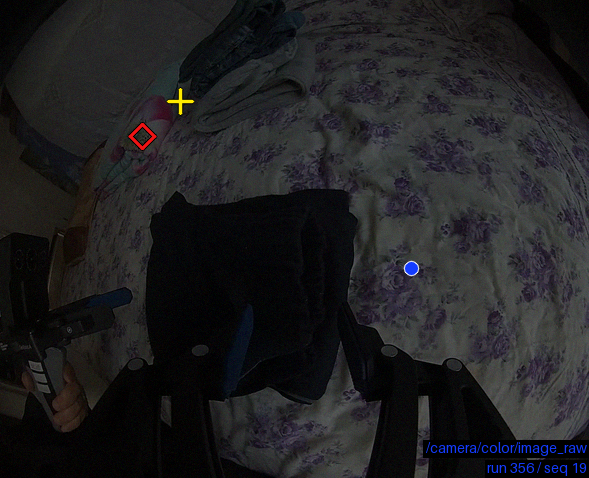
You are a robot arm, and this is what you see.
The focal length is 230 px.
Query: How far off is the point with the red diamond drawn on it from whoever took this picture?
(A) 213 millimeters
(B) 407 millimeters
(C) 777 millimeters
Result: B
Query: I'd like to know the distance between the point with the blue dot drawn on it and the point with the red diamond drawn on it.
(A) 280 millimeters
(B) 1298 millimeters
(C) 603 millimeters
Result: C
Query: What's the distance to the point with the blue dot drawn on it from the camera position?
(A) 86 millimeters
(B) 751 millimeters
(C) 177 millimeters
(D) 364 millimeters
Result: C
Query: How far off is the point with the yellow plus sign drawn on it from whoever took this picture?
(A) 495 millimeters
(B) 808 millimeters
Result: A
